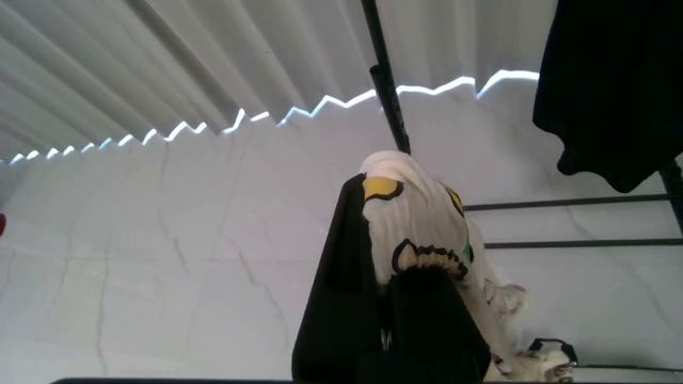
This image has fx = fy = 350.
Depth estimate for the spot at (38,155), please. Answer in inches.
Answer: 86.4 in
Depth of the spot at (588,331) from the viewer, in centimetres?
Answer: 92.6 cm
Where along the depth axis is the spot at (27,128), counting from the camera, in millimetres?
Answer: 1958 mm
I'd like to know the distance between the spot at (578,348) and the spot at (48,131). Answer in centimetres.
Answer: 263.7 cm
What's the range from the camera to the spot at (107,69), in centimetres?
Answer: 150.9 cm
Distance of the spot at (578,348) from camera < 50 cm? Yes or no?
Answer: no
